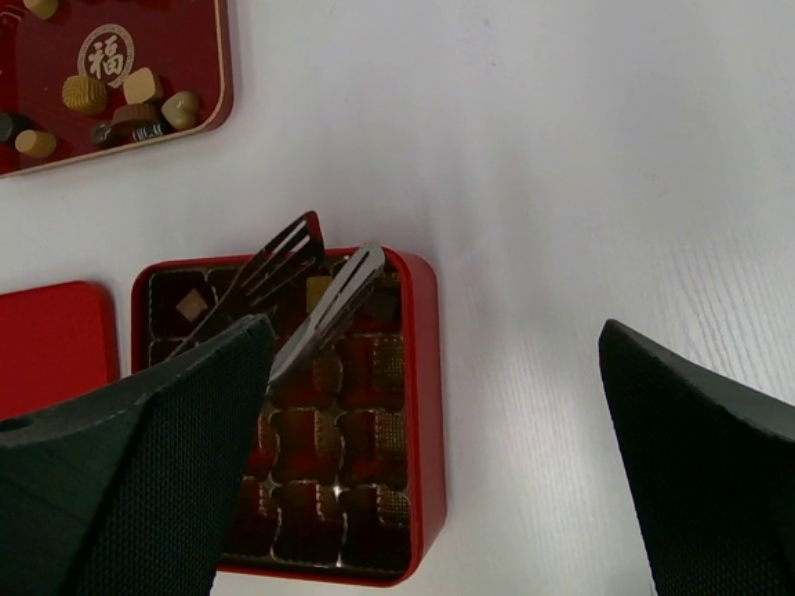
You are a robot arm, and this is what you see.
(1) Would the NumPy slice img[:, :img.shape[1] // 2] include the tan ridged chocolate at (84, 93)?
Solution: Yes
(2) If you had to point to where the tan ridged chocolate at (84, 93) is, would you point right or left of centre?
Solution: Left
